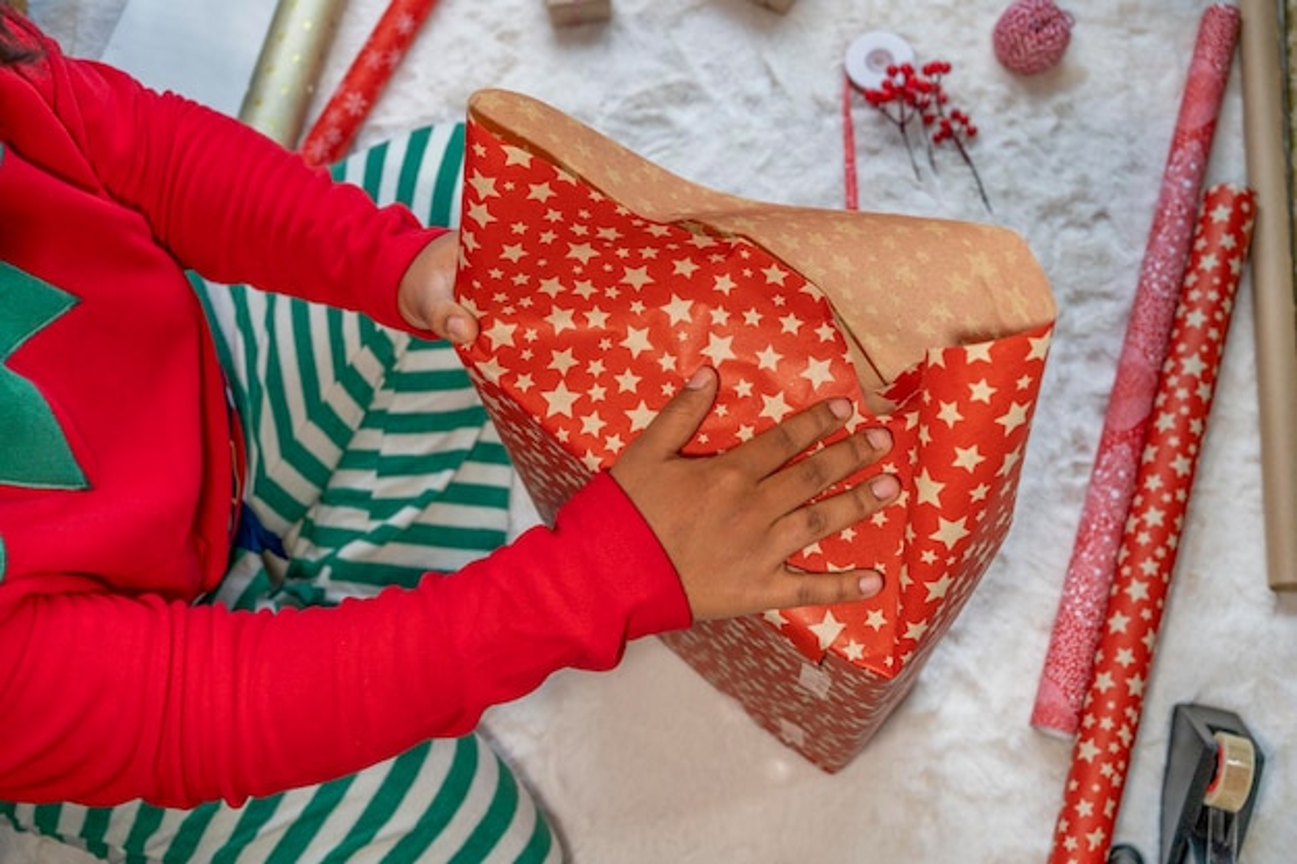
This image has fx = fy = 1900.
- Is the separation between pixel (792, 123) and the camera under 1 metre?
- No.
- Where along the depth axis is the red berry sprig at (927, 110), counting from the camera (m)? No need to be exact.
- That's 1.41 metres.
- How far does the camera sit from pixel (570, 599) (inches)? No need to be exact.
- Looks like 37 inches.
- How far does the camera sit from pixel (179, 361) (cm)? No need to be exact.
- About 107 centimetres.
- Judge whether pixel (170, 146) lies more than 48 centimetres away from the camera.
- Yes.
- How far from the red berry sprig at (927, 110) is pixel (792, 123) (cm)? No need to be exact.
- Somewhere around 10 centimetres.
